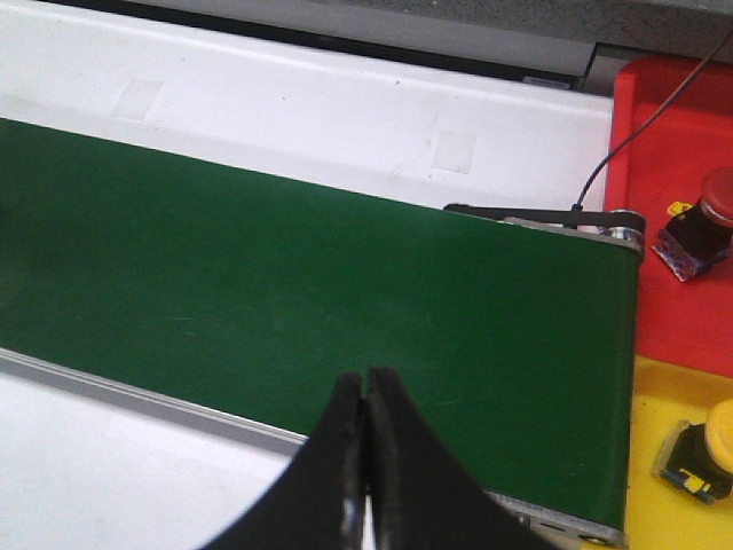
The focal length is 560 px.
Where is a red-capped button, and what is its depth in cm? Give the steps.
Pixel: (718, 182)
Endpoints: (716, 169), (716, 222)
Span in the image = 222 - 169 = 53 px
Physical span ≈ 3.2 cm
Depth = focal length × physical span / span in the image = 560 × 3.2 / 53 = 33.8 cm
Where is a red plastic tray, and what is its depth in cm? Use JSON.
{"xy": [685, 317], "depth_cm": 36.9}
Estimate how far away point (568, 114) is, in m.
0.466
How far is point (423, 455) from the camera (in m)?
0.080
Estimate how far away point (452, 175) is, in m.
0.437
